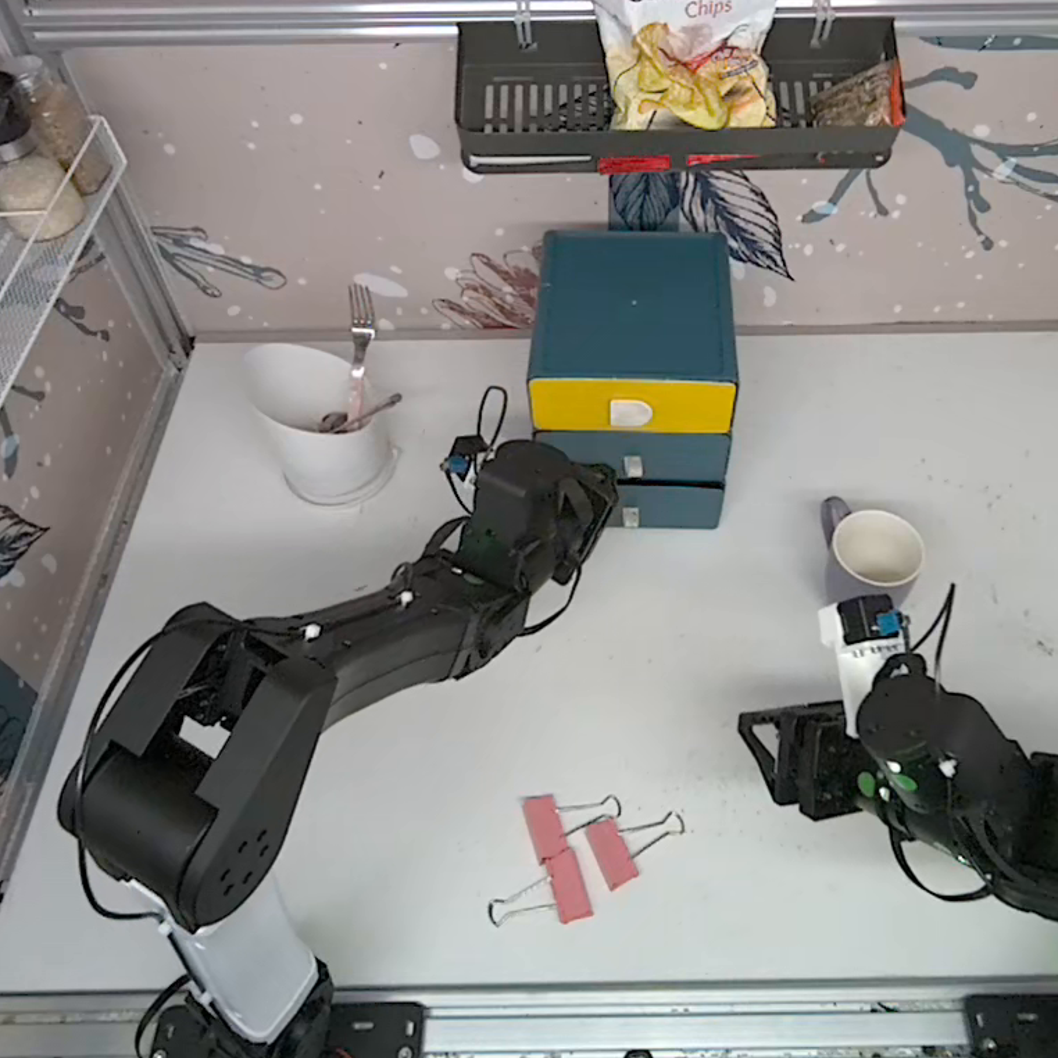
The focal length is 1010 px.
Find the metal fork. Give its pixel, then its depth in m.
(363, 306), 1.043 m
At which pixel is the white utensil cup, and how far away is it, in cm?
(349, 457), 100.1 cm
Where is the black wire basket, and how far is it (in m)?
(849, 114), 0.908 m
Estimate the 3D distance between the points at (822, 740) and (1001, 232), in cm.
75.6
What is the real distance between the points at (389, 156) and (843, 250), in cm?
54.1
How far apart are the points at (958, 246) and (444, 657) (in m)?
0.852
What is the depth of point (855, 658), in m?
0.695
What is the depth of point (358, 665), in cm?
55.5
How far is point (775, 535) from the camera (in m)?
1.058
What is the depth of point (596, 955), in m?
0.800
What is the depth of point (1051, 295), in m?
1.232
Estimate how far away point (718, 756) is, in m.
0.901
